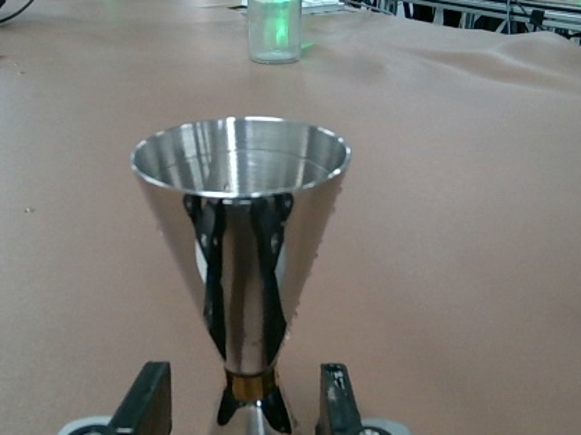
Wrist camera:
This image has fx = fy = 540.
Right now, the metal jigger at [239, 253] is 6.8 centimetres from the gripper tips.
